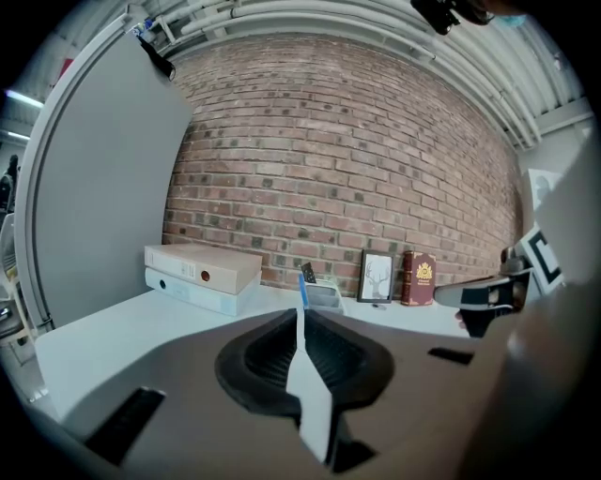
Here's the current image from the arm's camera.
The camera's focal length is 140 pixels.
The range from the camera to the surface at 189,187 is 21.0 inches.
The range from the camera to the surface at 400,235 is 21.1 inches.
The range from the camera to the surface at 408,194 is 20.7 inches.
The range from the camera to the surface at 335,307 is 11.3 inches.
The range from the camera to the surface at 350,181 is 20.7 inches.
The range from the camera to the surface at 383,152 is 20.4 inches.
